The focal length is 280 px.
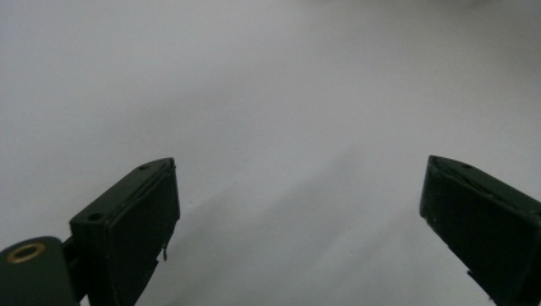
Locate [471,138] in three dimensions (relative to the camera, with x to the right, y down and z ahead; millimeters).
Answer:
(113, -8, 155)

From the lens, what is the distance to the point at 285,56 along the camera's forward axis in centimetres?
17.3

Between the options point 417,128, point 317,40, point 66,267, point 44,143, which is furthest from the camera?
point 317,40

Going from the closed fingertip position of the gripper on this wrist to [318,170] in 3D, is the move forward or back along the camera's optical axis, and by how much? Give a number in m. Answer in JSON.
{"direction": "forward", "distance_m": 0.023}

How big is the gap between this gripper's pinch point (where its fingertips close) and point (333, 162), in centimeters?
3.4

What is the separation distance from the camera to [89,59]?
158mm

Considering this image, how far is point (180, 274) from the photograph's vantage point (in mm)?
109

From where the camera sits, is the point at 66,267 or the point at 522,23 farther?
the point at 522,23

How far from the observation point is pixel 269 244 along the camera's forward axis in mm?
118

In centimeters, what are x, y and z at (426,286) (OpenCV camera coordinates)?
(6.5, 5.6, 11.5)

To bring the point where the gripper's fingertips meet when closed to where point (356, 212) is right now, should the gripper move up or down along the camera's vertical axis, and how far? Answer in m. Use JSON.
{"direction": "down", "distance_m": 0.020}

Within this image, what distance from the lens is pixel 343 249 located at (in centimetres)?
11.9

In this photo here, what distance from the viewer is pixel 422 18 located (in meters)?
0.207

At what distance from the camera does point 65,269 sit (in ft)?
0.168

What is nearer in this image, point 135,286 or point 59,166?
point 135,286

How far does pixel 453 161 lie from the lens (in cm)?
8.4

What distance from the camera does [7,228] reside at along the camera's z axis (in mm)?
111

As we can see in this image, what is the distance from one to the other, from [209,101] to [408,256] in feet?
0.403

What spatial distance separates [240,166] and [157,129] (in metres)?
0.047

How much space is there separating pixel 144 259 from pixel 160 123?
86 millimetres

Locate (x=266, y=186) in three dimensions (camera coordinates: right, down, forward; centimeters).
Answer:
(-0.2, 1.6, 13.0)

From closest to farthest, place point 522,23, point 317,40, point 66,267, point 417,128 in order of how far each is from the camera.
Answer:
point 66,267, point 417,128, point 317,40, point 522,23

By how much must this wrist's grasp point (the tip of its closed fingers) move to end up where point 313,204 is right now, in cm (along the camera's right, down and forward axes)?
(1.0, 1.6, 1.4)

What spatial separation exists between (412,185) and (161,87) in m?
0.142

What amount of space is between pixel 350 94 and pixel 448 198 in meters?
0.095

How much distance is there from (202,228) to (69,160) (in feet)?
0.233
